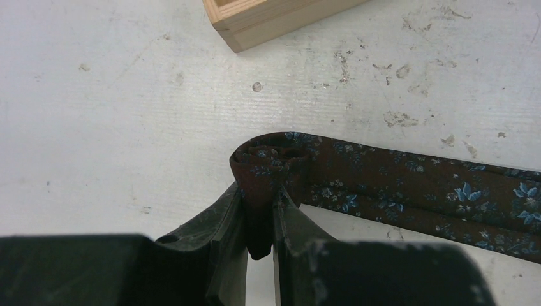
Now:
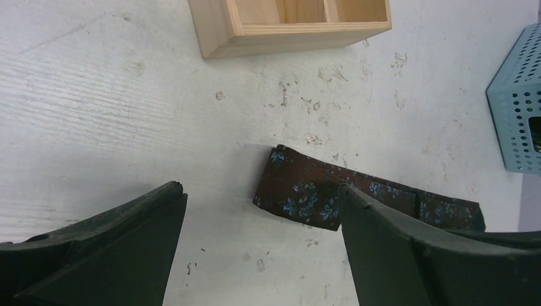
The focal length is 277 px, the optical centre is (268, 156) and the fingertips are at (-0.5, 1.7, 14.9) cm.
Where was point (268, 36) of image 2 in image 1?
[255, 8]
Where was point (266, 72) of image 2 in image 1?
[315, 45]
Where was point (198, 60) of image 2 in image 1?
[231, 56]
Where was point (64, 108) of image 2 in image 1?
[135, 122]
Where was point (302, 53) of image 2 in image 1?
[368, 5]
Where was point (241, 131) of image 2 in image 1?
[286, 121]
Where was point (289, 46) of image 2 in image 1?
[329, 5]
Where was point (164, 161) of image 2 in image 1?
[208, 158]
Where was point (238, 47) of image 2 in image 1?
[246, 31]
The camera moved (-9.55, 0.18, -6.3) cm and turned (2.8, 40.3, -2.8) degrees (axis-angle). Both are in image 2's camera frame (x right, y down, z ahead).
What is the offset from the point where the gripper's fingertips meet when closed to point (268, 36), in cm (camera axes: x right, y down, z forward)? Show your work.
Match in image 1: (255, 8)
Lens distortion: small
Corrected for the turn = (255, 8) rotated by (-2.8, -40.3, 2.8) degrees = (26, -28)
Disparity in x = 26 − 268 = -242 px
Pixels from centre = 26 − 268 = -242 px
Depth = (focal length × move right − pixels from centre × move ahead) ÷ disparity = (277 × (-9.55) − (-242) × (-6.3)) ÷ (-242) = (-2645.35 − 1524.6) ÷ (-242) = -4169.95 ÷ (-242) = 17.2 cm
Right of the camera = (x − centre x) × depth ÷ focal length = (268 − 268) × 17.2 ÷ 277 = 0.0 cm
Down from the camera = (y − centre y) × depth ÷ focal length = (36 − 156) × 17.2 ÷ 277 = -7.5 cm
From the fingertips = (right, down, depth) − fingertips = (0.0, -7.5, 17.2) − (-0.5, 1.7, 14.9) = (0.5, -9.2, 2.3) cm
Is that point where the fingertips would close? no
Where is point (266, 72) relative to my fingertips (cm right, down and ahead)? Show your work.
Match in image 1: (315, 45)
Lens distortion: small
Corrected for the turn = (315, 45) rotated by (-2.8, -40.3, 2.8) degrees = (111, 44)
Disparity in x = 111 − 266 = -155 px
Pixels from centre = 111 − 268 = -157 px
Depth = (focal length × move right − pixels from centre × move ahead) ÷ disparity = (277 × (-9.55) − (-157) × (-6.3)) ÷ (-155) = (-2645.35 − 989.1) ÷ (-155) = -3634.45 ÷ (-155) = 23.4 cm
Right of the camera = (x − centre x) × depth ÷ focal length = (266 − 268) × 23.4 ÷ 277 = -0.2 cm
Down from the camera = (y − centre y) × depth ÷ focal length = (72 − 156) × 23.4 ÷ 277 = -7.1 cm
From the fingertips = (right, down, depth) − fingertips = (-0.2, -7.1, 23.4) − (-0.5, 1.7, 14.9) = (0.3, -8.8, 8.5) cm
Is that point where the fingertips would close? no
